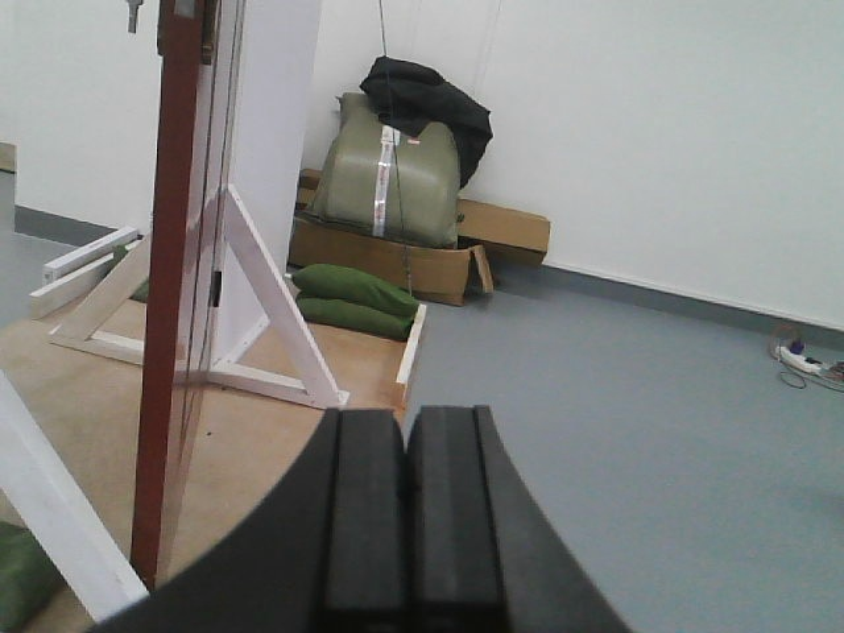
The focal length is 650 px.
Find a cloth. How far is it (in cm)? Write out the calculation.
Pixel: (409, 92)
Opposite edges: (373, 66), (481, 154)
Apparent span = √((481 − 373)² + (154 − 66)²) = 139 px
Real span ≈ 62.1 cm
Depth = focal length × real span / apparent span = 650 × 62.1 / 139 = 290.4 cm
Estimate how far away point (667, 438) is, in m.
2.121
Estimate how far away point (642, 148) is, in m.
3.069
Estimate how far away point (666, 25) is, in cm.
290.5
